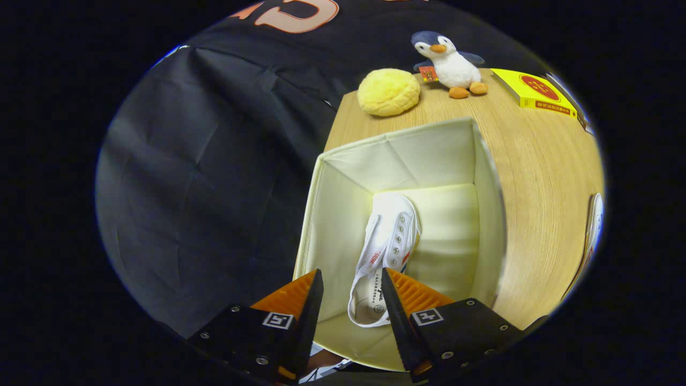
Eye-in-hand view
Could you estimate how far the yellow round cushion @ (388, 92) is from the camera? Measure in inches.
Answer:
The yellow round cushion @ (388, 92) sits about 11.8 in away.
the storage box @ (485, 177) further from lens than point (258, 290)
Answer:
No.
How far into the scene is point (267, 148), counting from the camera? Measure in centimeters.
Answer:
It's 72.8 cm away.
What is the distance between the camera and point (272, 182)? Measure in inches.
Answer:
Estimated at 30.0 in.
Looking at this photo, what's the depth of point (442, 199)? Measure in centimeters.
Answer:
Estimated at 24.6 cm.
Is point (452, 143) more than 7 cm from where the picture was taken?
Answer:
Yes.
